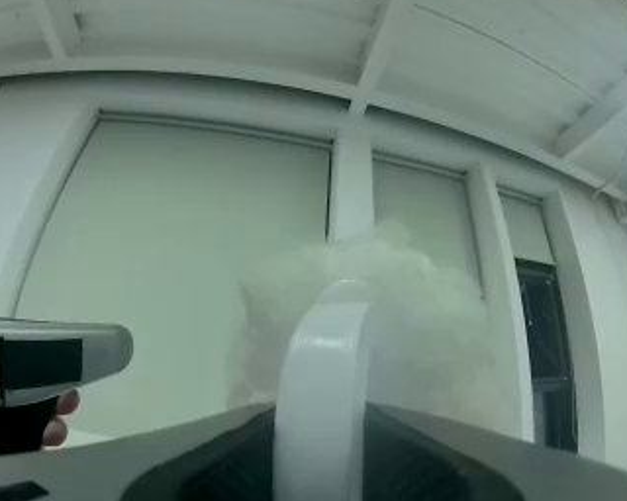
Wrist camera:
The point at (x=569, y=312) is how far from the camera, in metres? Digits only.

1.743

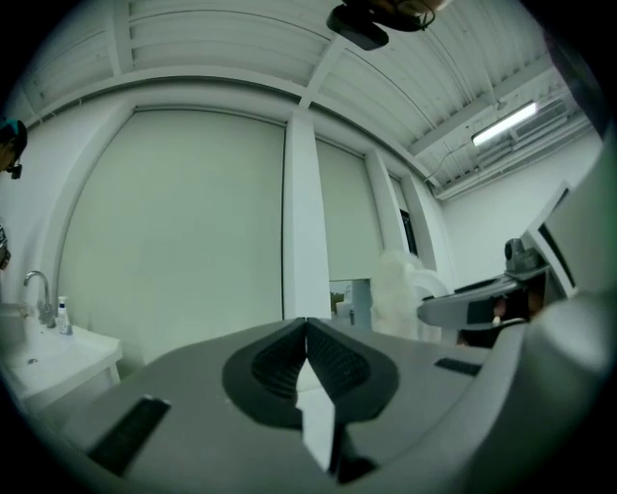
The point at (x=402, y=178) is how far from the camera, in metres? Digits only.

2.011

